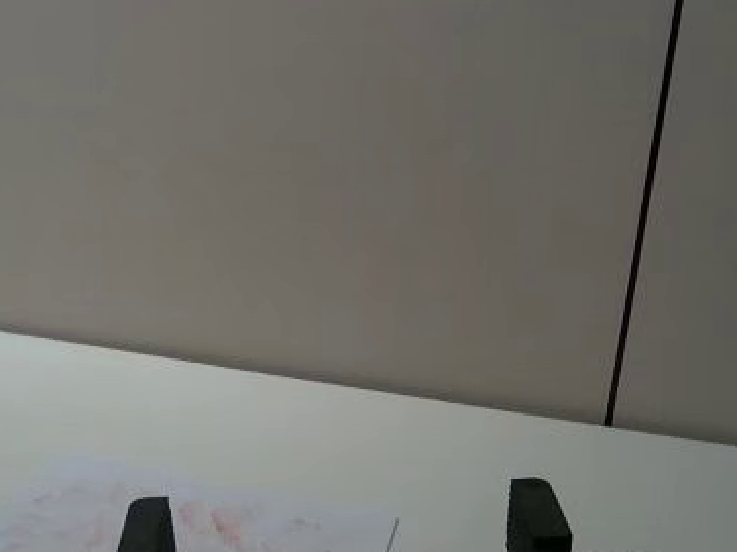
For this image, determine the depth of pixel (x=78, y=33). 526 millimeters.
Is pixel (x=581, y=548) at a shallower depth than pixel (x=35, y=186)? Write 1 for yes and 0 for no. 1
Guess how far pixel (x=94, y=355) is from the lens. 594 millimeters.
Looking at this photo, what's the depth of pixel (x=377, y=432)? 521 millimeters.
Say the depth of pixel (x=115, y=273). 590 millimeters.
